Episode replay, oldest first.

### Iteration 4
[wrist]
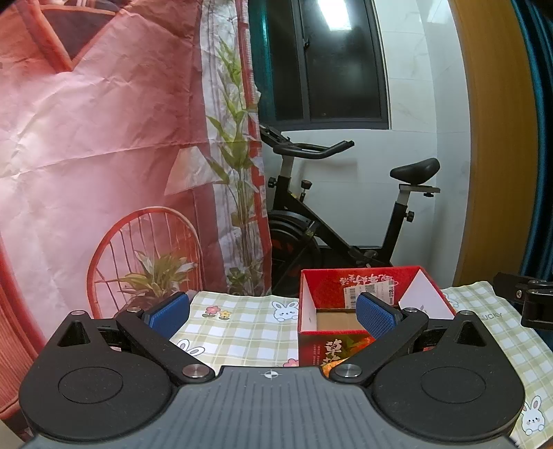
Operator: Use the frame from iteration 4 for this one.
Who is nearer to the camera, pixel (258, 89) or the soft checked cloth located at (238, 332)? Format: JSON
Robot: {"answer": "soft checked cloth located at (238, 332)"}

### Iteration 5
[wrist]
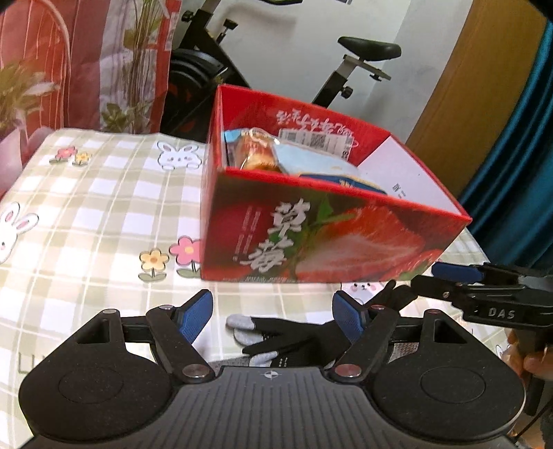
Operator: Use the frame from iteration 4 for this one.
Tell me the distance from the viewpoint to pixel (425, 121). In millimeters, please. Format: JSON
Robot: {"answer_mm": 1136}
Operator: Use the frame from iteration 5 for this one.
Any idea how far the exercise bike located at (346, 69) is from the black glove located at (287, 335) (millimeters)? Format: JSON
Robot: {"answer_mm": 978}

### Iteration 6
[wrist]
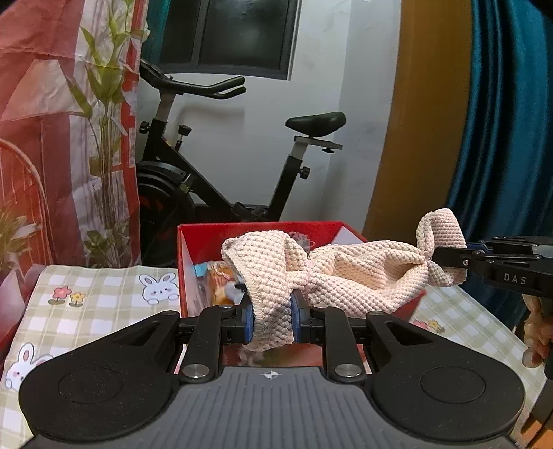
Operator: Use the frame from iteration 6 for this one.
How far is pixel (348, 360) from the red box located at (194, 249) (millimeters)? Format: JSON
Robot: {"answer_mm": 375}

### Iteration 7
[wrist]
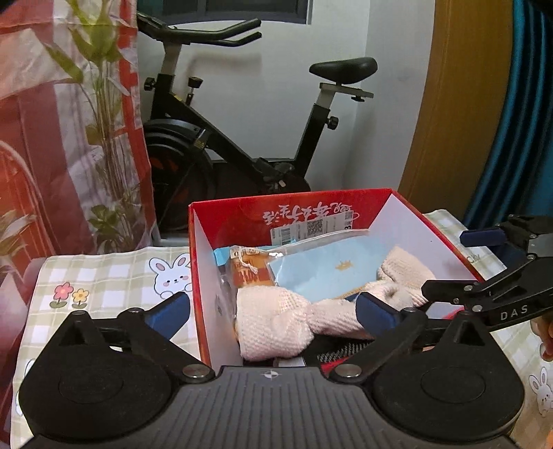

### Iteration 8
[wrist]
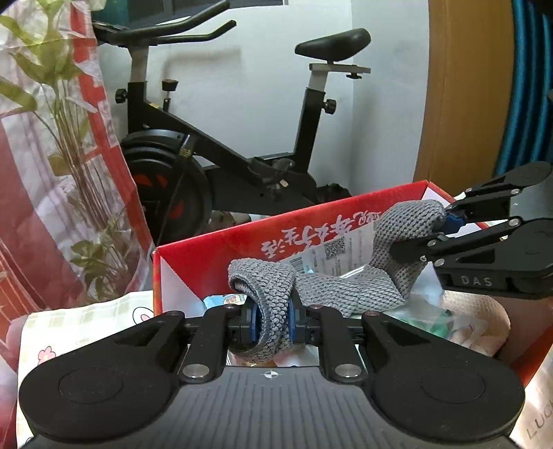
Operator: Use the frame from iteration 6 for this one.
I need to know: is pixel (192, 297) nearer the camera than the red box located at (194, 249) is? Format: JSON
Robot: {"answer": true}
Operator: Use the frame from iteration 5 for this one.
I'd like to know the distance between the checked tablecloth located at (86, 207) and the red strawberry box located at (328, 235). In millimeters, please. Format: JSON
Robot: {"answer_mm": 280}
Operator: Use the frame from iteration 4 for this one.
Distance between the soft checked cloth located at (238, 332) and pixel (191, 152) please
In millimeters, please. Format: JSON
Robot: {"answer_mm": 512}
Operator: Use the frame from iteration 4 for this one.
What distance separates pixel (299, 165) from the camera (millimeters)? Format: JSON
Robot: {"answer_mm": 1486}
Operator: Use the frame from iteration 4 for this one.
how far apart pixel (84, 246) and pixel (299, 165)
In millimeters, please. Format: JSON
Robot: {"answer_mm": 1275}
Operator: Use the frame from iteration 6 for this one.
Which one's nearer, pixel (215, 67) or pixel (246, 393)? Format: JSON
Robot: {"answer": "pixel (246, 393)"}
